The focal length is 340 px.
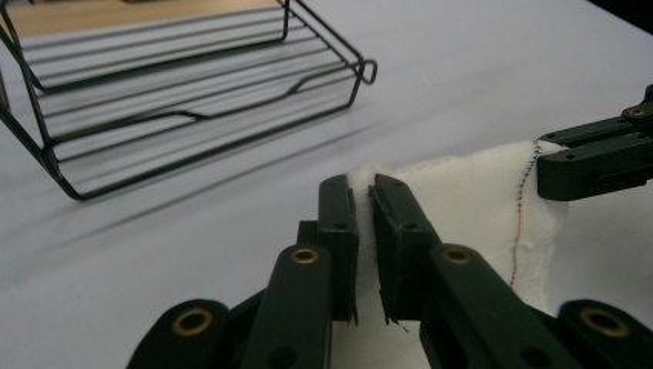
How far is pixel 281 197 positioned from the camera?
212 millimetres

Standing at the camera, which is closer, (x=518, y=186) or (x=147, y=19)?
(x=518, y=186)

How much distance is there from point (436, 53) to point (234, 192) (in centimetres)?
26.9

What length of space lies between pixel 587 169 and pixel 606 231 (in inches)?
5.52

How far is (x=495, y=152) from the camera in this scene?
139 mm

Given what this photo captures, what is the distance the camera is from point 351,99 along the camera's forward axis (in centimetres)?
27.5

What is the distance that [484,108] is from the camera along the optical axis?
0.305m

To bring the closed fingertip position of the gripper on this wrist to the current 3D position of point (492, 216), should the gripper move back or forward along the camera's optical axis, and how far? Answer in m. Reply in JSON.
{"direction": "forward", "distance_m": 0.025}

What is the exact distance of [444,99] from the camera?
30.4cm

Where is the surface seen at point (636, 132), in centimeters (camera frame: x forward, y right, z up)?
(14.0, 13.1, 2.2)

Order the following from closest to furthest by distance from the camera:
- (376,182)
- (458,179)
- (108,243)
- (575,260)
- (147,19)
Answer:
1. (376,182)
2. (458,179)
3. (108,243)
4. (575,260)
5. (147,19)

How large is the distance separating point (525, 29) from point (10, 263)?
54.1 cm

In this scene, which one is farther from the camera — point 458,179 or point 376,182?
point 458,179

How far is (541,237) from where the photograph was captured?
0.153 metres

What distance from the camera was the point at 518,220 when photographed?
145 millimetres

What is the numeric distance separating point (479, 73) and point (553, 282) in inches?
8.82

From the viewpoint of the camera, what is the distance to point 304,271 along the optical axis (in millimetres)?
66

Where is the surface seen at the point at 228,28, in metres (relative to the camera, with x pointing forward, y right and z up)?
(0.321, -0.095, 0.151)

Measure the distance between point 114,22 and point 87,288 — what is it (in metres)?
0.269

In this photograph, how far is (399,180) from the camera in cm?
10.2

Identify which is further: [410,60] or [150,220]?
[410,60]

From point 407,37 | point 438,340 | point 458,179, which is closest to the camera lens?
point 438,340

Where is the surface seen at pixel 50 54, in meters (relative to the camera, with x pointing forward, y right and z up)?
(0.261, -0.218, 0.103)

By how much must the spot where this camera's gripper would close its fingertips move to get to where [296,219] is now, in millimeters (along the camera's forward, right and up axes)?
(90, -28, -13)

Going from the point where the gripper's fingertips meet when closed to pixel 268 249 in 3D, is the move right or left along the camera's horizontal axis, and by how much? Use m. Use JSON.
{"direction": "left", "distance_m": 0.042}

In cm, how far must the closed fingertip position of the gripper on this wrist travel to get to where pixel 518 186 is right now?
7.8
